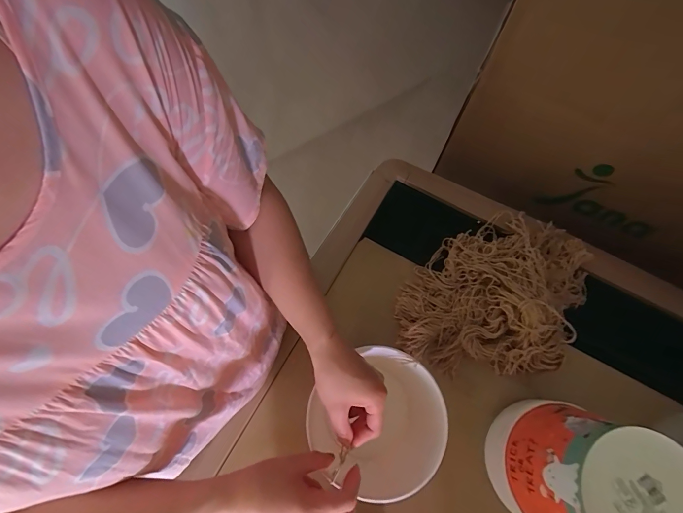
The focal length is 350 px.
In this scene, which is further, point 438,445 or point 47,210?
point 438,445

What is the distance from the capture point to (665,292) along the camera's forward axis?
0.59 m

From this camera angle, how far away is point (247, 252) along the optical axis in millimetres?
388

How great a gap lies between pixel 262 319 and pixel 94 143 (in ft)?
0.85

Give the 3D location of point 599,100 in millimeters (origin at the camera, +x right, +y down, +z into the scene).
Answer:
(384, -231, 518)

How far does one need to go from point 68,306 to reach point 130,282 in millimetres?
36

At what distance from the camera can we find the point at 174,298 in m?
0.26

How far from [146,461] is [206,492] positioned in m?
0.06

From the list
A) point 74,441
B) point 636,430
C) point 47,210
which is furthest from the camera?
point 636,430

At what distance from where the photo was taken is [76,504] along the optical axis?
0.30 m

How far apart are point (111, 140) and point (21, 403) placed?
0.17 meters

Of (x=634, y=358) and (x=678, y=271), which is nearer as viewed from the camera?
(x=634, y=358)

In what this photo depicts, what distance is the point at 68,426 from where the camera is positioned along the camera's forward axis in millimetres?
234

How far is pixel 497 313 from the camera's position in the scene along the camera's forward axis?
1.704 ft

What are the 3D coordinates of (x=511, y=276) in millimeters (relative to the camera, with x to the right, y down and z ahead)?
(260, 30, 532)

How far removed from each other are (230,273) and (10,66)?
188 mm

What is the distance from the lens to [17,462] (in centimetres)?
21.4

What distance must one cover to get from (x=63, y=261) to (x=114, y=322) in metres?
0.06

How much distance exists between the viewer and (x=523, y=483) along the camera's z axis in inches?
16.58

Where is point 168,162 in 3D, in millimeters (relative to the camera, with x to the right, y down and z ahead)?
(-120, -65, 243)

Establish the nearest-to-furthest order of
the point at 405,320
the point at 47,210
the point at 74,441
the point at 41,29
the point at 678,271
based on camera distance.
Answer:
the point at 41,29, the point at 47,210, the point at 74,441, the point at 405,320, the point at 678,271

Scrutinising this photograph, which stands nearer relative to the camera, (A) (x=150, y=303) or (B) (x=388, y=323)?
(A) (x=150, y=303)

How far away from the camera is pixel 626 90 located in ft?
1.58
